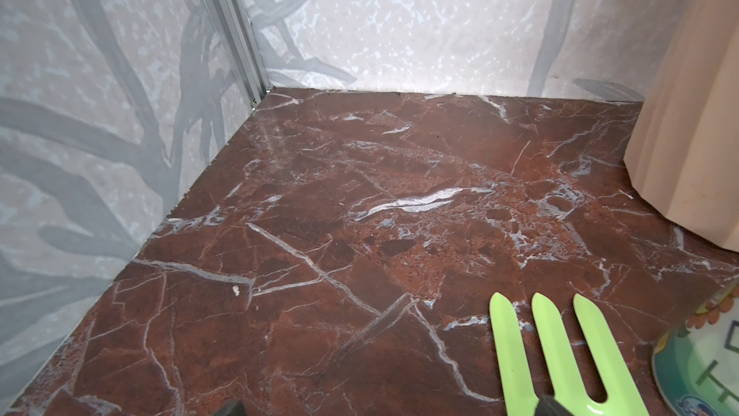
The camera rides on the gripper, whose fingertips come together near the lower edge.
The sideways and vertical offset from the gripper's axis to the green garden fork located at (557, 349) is 9.9 cm to the right and 3.7 cm down.
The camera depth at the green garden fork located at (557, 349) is 16.9 cm.
